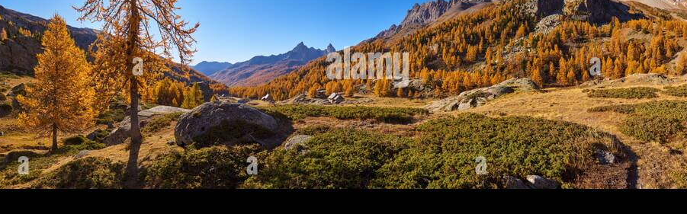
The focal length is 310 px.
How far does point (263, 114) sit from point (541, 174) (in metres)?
14.6

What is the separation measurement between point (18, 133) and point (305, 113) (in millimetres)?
46192

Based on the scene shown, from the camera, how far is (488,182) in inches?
380

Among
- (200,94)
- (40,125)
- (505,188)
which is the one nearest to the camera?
(505,188)

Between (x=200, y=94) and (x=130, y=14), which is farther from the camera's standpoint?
(x=200, y=94)

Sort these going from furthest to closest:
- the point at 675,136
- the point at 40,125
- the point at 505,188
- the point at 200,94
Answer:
1. the point at 200,94
2. the point at 40,125
3. the point at 675,136
4. the point at 505,188

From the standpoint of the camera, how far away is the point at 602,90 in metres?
31.2

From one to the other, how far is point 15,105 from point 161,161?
6705 centimetres

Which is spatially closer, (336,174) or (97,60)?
(336,174)

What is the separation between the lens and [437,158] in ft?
39.8

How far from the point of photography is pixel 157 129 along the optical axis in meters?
23.2

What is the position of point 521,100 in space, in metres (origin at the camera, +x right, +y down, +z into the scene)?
(19.88, -0.75, 32.91)

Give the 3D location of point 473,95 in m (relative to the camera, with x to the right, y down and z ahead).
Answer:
(17.70, -1.53, 40.71)

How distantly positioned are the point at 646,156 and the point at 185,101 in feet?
278

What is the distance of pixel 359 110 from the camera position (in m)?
23.4

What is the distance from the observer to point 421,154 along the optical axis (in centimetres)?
1267

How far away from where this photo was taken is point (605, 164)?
11047mm

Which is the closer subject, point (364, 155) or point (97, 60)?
point (364, 155)

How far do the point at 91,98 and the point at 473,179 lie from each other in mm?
33614

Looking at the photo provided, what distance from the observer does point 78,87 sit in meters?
27.9

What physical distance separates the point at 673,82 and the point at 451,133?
45422mm

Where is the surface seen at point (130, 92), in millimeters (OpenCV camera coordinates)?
(-10536, -730, 16540)

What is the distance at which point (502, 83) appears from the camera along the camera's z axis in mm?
52162
